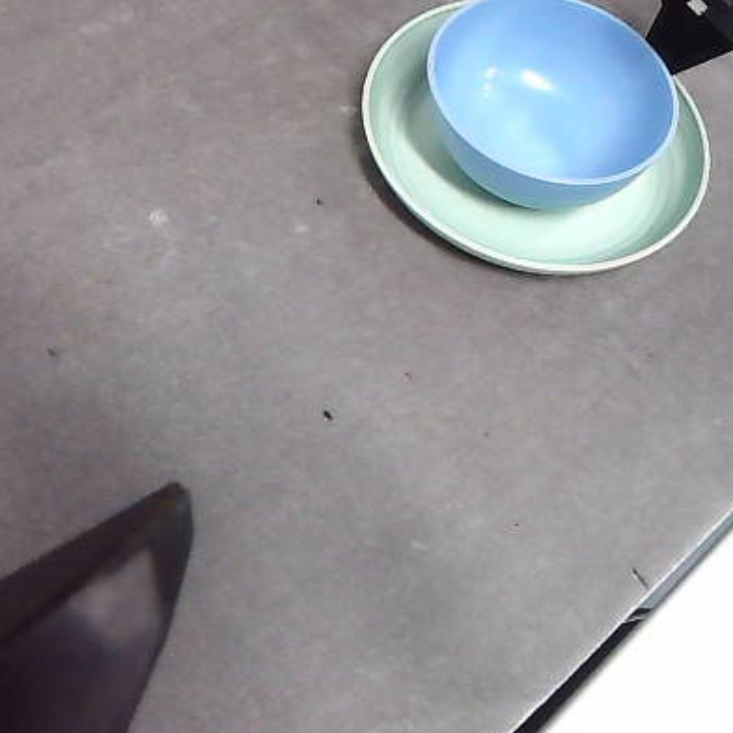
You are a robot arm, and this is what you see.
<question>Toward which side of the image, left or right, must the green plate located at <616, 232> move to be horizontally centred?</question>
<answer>left</answer>
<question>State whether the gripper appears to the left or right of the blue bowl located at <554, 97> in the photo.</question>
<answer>left</answer>
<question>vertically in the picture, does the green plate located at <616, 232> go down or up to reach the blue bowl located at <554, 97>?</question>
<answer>up</answer>
